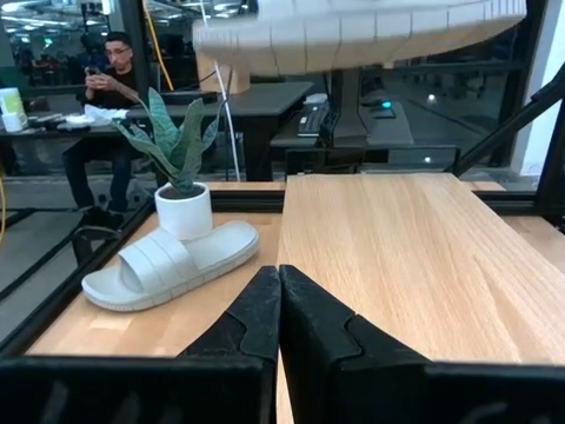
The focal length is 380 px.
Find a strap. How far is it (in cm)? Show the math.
Pixel: (158, 259)
Edges: (125, 283), (184, 247)
Apparent span = sqrt((184 - 125)**2 + (283 - 247)**2) = 69 px
True span ~ 9.0 cm
Distance from the camera = focal length * true span / apparent span = 380 * 9.0 / 69 = 49.6 cm
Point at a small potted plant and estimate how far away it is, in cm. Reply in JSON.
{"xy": [175, 147], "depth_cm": 60.5}
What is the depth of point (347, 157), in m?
0.678
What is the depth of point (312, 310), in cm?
7.5
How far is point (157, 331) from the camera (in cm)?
45.2
